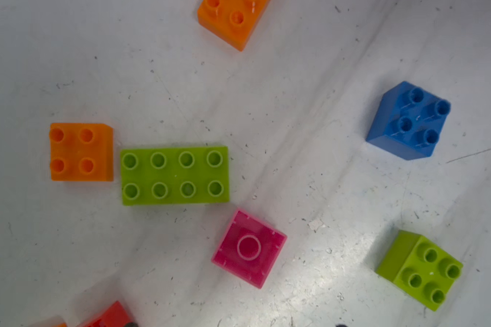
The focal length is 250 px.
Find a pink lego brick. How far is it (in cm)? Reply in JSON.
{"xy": [252, 242], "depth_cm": 13.6}
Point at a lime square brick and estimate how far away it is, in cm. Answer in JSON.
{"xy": [418, 265], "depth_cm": 14.1}
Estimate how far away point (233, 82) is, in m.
0.15
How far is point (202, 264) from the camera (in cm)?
15.4
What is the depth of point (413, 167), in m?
0.16
